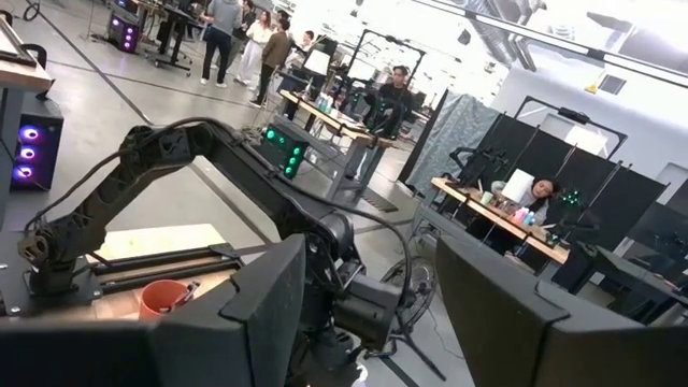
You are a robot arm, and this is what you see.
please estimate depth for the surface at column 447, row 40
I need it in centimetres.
511.8 cm

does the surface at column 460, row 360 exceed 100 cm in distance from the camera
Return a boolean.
True

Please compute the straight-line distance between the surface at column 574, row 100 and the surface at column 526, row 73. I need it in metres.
0.713 m

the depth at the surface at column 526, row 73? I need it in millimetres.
4772 mm

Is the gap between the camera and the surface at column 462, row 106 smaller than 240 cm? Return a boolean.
False

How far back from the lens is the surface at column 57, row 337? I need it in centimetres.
3.4 cm

